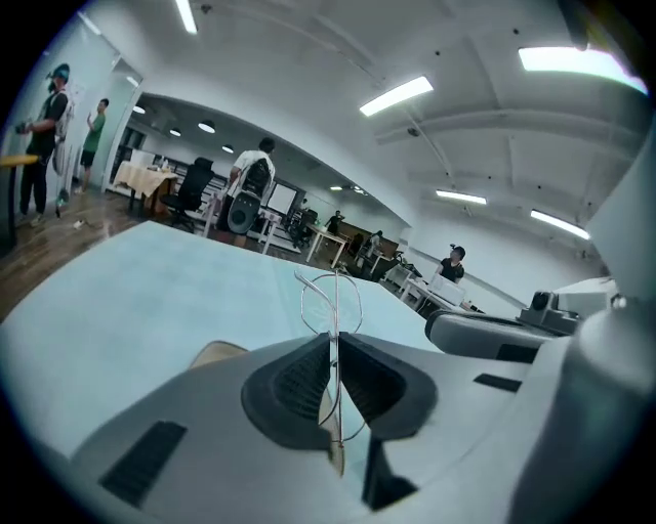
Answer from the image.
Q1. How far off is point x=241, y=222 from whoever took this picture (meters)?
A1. 1.54 m

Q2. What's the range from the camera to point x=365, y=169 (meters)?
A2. 3.48 m

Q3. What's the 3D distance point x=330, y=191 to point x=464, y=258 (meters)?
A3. 4.68 m

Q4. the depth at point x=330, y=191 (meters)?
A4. 5.09 m

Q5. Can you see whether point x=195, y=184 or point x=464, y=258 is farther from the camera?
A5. point x=464, y=258

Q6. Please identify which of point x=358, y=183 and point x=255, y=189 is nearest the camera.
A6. point x=255, y=189

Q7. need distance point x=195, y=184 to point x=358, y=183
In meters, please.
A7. 3.35 m

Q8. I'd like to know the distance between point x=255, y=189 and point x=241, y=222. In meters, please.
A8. 0.40 m

